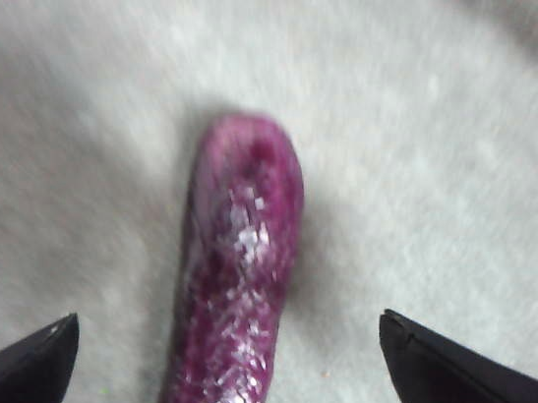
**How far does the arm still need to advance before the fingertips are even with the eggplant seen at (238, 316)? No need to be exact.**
1 cm

